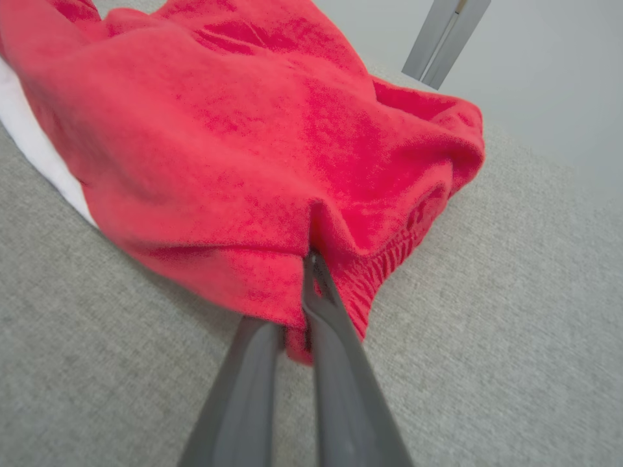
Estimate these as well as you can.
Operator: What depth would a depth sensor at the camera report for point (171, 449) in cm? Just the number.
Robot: 9.6
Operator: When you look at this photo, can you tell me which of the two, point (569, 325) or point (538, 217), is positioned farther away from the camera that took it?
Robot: point (538, 217)
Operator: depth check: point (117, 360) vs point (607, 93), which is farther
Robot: point (607, 93)
